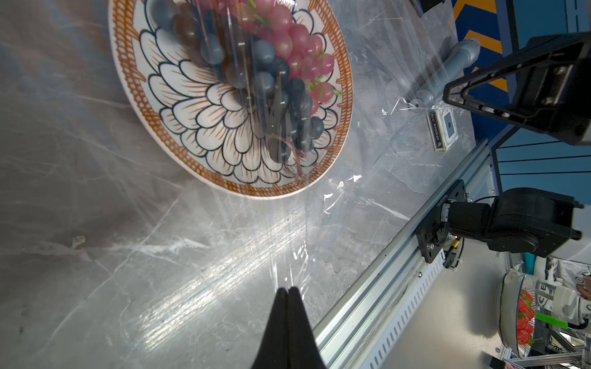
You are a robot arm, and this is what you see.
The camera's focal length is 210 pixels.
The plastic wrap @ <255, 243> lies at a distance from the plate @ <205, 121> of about 113 millimetres.
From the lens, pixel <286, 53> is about 159 millimetres away.
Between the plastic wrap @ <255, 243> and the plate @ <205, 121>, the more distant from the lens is the plastic wrap.
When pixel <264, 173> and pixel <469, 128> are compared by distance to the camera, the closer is pixel <264, 173>.
